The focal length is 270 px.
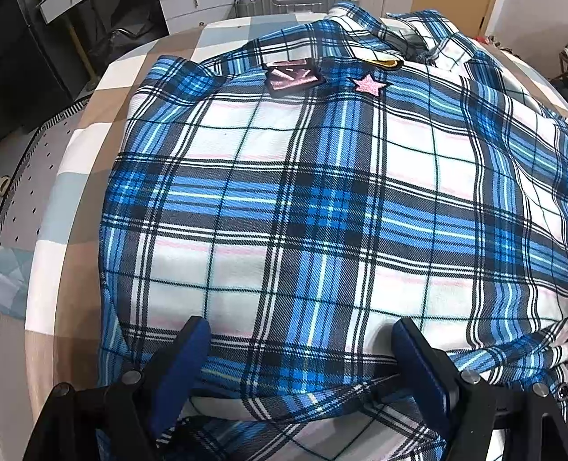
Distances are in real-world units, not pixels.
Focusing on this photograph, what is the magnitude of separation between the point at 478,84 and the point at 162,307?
0.229 metres

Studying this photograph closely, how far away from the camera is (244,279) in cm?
10.2

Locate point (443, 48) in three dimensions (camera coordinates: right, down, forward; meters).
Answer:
(0.146, -0.178, 0.183)

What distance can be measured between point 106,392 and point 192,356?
0.113 ft

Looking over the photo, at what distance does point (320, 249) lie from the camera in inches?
4.09

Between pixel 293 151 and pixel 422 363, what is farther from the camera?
pixel 293 151

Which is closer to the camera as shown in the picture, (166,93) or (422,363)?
(422,363)

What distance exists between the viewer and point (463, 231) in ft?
0.349

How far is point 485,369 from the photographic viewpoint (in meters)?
0.080

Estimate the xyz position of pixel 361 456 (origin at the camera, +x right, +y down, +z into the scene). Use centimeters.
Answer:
(2.8, 8.3, 7.2)

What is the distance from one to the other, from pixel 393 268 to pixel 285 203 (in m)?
0.051

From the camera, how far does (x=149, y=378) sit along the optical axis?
0.064 metres

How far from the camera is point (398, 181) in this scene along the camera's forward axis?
11.3 centimetres

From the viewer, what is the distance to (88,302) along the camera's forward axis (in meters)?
0.119

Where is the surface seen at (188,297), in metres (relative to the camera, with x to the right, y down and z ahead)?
(-0.038, 0.026, 0.102)

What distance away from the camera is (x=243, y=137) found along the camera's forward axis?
0.419 ft

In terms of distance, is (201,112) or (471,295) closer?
(471,295)

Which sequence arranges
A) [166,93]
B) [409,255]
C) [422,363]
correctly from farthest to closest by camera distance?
[166,93] > [409,255] > [422,363]

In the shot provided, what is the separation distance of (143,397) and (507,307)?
15.0 cm

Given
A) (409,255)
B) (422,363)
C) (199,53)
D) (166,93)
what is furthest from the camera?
(199,53)

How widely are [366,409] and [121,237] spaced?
0.125 m

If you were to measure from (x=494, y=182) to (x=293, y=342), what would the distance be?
0.131m

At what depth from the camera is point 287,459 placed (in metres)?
0.075
